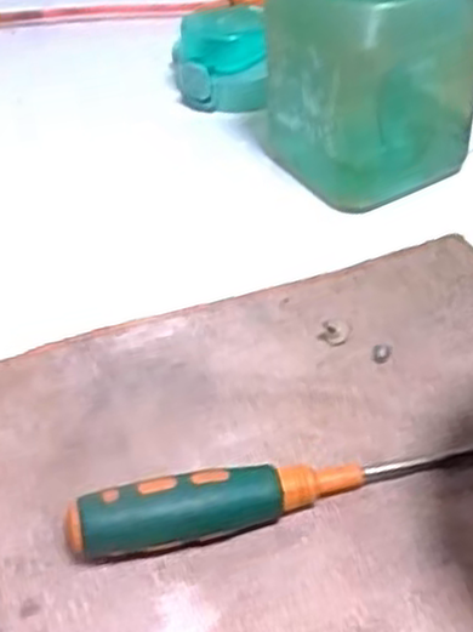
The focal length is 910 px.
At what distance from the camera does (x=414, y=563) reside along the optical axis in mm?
364

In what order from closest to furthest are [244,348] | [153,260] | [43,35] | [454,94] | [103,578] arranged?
1. [103,578]
2. [244,348]
3. [454,94]
4. [43,35]
5. [153,260]

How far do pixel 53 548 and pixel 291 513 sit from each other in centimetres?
10.0

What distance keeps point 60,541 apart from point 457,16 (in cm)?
34.8

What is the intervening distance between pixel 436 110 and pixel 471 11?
0.197 feet

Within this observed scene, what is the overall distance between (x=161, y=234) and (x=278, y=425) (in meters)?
0.562

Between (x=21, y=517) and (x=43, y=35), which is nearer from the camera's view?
(x=21, y=517)

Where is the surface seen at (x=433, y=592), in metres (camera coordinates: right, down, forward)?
(0.078, 0.110, 0.354)

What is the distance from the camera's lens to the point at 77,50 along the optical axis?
30.71 inches

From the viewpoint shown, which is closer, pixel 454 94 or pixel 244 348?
pixel 244 348

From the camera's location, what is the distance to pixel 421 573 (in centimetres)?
36.1

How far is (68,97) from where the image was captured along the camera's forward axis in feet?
2.708

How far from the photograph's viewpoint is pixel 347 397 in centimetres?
43.1

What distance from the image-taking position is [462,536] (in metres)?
0.372

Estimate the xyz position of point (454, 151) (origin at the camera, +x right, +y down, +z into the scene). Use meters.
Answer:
(0.136, -0.103, 0.558)

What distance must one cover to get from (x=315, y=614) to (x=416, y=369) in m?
0.143

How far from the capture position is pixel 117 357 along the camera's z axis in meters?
0.462

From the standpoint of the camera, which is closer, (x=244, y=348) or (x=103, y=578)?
(x=103, y=578)

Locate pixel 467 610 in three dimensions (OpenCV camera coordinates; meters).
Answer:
(0.090, 0.115, 0.348)

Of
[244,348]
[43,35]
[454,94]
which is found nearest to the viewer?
[244,348]

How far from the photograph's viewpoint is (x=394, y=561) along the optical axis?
36.6cm

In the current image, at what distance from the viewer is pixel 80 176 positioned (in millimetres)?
903

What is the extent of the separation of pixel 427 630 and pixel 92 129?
0.627m
